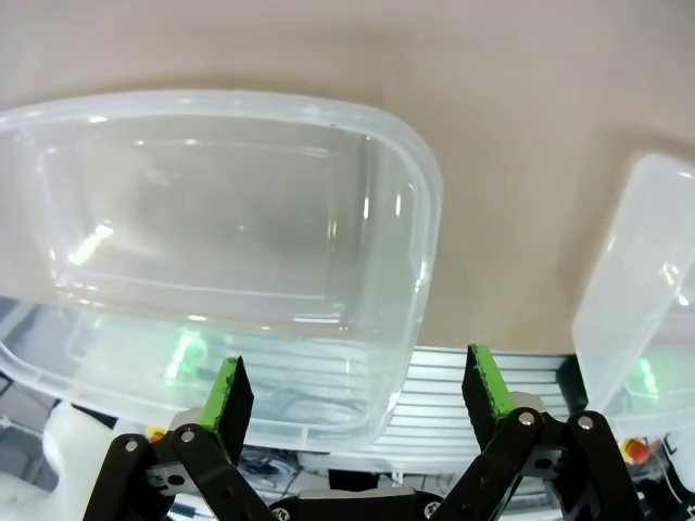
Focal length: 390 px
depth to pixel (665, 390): 263 mm
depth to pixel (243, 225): 262 mm
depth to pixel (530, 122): 212 mm
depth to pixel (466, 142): 223 mm
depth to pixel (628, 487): 64 mm
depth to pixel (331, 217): 256 mm
